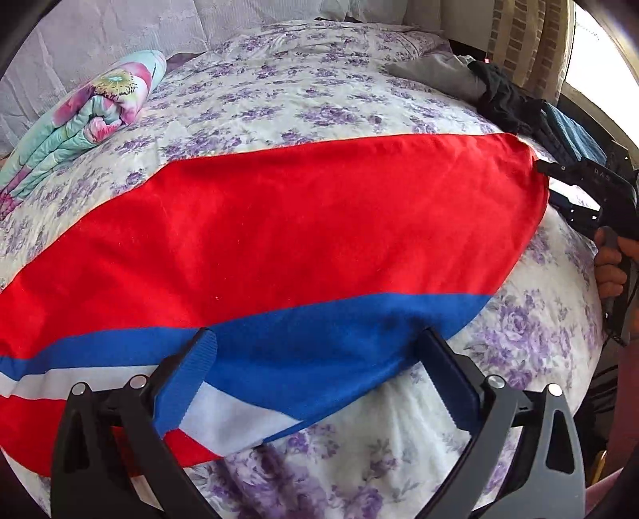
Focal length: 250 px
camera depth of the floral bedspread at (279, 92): 31.5 centimeters
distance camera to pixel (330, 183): 16.8 centimeters
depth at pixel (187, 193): 15.2 centimeters
